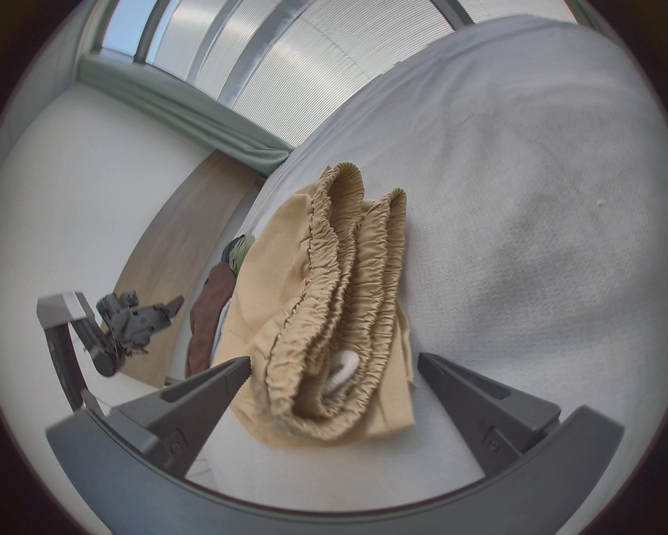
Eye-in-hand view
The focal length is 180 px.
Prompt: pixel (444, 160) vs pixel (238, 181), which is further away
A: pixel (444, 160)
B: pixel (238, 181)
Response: B

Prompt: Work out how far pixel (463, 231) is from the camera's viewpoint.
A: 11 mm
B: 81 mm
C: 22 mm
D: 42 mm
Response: B

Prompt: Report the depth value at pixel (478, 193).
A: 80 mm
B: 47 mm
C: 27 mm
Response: A

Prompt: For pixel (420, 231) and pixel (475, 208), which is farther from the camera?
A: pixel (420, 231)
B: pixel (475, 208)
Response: A

